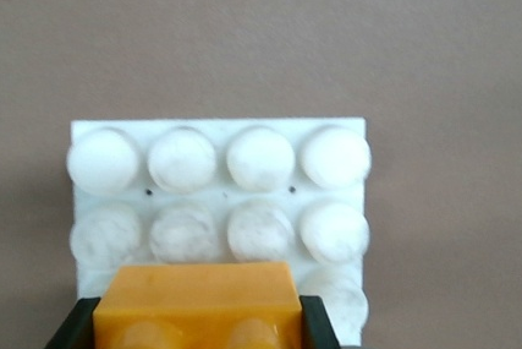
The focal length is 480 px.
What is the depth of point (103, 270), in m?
0.19
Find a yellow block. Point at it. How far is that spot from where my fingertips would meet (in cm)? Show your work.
Where the fingertips would meet: at (201, 317), depth ~ 16.4 cm
Yellow block: at (185, 333), depth ~ 13.6 cm
Forward = object depth - fingertip depth = 13.6 - 16.4 = -2.8 cm
Right of the fingertips ~ -0.3 cm
Down from the fingertips ~ -0.6 cm
Straight-line distance = sqrt(forward**2 + right**2 + down**2) = sqrt((-2.8)**2 + (-0.3)**2 + (-0.6)**2) = 2.9 cm
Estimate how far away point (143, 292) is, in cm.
14.9
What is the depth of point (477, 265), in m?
0.22
